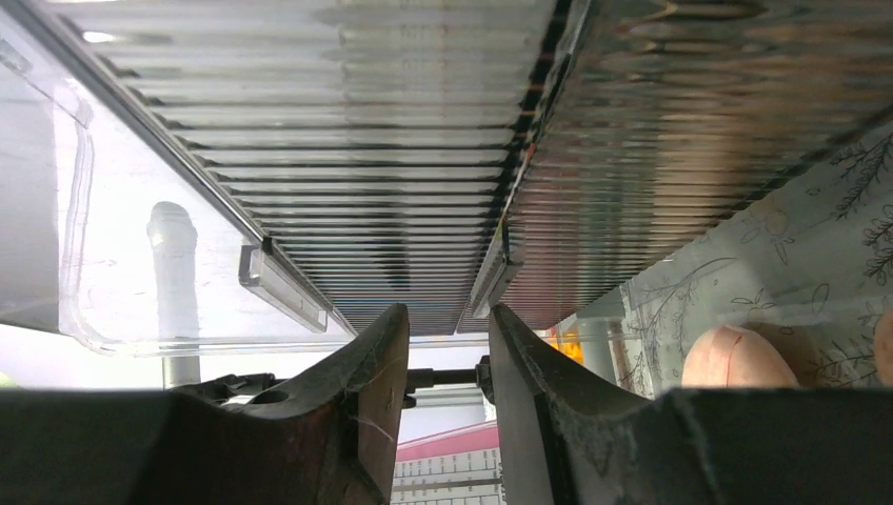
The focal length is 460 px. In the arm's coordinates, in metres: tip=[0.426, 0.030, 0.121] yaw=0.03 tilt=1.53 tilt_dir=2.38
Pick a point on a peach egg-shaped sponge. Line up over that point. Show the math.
Peach egg-shaped sponge: pixel (733, 360)
Going straight down, the gripper lands at: (785, 307)
Gap right in the image ~ 0.002 m
Gap up in the image ~ -0.017 m
Image right, in the arm's axes = (cos(yaw), sin(yaw)) = (cos(0.03), sin(0.03)) = (1.000, 0.030)
Image up, in the arm's axes = (-sin(yaw), cos(yaw)) = (-0.030, 1.000)
Move = gap right * image right + gap up * image up = 0.002 * (1.000, 0.030) + (-0.017) * (-0.030, 1.000) = (0.003, -0.017) m
Target = tip + move = (0.426, 0.030) + (0.003, -0.017) = (0.429, 0.013) m
Distance to move = sqrt(0.003**2 + (-0.017)**2) = 0.017 m
Lined up to begin with (within 0.02 m)? 0.017 < 0.02, so yes
